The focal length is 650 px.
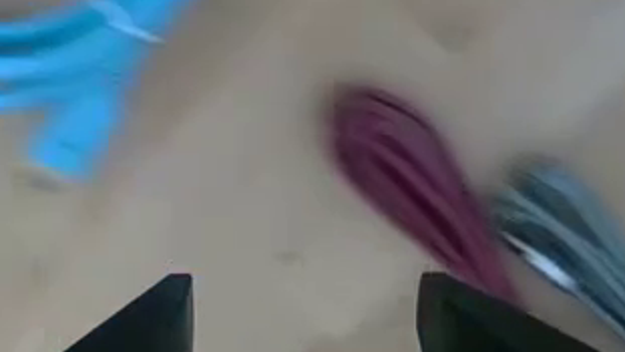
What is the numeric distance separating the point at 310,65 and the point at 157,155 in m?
0.06

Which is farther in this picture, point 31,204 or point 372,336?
point 372,336

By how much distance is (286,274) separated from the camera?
0.23 m

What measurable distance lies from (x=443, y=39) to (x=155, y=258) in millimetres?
116

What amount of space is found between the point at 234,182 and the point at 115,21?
66 millimetres

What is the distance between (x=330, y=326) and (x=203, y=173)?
0.07 meters

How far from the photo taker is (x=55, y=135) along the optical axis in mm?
187

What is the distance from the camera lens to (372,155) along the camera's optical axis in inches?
7.80

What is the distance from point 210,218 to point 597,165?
4.97 inches

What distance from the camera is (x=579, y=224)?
0.692 ft

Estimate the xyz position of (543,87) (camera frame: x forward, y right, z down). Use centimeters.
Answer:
(20.5, 6.9, -2.7)

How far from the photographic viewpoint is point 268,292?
22.8 centimetres

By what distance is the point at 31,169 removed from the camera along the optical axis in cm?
20.0

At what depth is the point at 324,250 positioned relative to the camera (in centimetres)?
22.3

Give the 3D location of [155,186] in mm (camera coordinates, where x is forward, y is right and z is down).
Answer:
(206, -51, 3)

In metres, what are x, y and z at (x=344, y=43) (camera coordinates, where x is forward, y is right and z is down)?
(0.193, 0.009, -0.039)

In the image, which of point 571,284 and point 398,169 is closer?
point 398,169

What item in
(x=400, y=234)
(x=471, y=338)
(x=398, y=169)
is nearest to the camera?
(x=471, y=338)

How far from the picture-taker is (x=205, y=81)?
0.635 ft

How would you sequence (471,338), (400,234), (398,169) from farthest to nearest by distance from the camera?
(400,234)
(398,169)
(471,338)

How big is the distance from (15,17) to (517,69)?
5.84 inches

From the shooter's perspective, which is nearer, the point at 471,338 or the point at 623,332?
the point at 471,338

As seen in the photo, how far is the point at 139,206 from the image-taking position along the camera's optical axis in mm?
209
